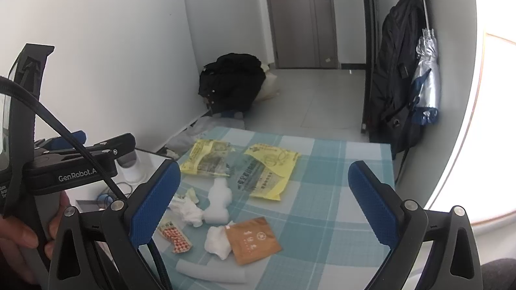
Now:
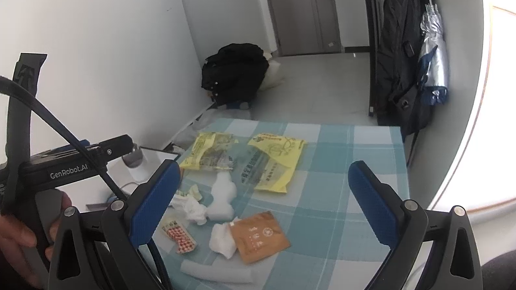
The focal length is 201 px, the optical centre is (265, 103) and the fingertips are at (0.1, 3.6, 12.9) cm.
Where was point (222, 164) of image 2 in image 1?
[219, 170]
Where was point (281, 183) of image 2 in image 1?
[275, 191]
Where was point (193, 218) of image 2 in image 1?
[190, 220]
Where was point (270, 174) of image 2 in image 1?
[265, 183]
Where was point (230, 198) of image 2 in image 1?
[226, 203]
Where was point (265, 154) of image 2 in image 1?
[261, 163]
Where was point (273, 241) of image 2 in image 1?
[266, 244]
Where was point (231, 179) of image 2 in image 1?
[227, 185]
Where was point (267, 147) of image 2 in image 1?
[263, 157]
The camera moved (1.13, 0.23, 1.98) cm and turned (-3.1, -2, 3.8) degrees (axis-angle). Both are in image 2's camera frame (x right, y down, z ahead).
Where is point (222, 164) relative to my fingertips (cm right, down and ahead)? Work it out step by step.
Same point in image 1: (219, 170)
Lens distortion: small
Corrected for the turn = (219, 170) rotated by (3.1, 2, -3.8) degrees = (231, 160)
Disparity in x = 231 - 222 = 9 px, too small to triangulate
Depth ≈ 33.2 cm
Right of the camera ≈ -7.5 cm
Down from the camera ≈ 10.5 cm
Offset = (right, down, depth) - fingertips = (-7.5, 10.5, 33.2) - (0.1, 3.6, 12.9) = (-7.6, 6.9, 20.3) cm
Is that point where the fingertips would close? no
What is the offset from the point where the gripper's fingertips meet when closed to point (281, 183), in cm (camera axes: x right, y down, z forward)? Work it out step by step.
Same point in image 1: (275, 191)
Lens distortion: small
Corrected for the turn = (275, 191) rotated by (3.1, 2, -3.8) degrees = (287, 177)
Disparity in x = 287 - 281 = 6 px, too small to triangulate
Depth ≈ 28.8 cm
Right of the camera ≈ 2.4 cm
Down from the camera ≈ 12.0 cm
Offset = (right, down, depth) - fingertips = (2.4, 12.0, 28.8) - (0.1, 3.6, 12.9) = (2.3, 8.4, 15.9) cm
Is that point where the fingertips would close? no
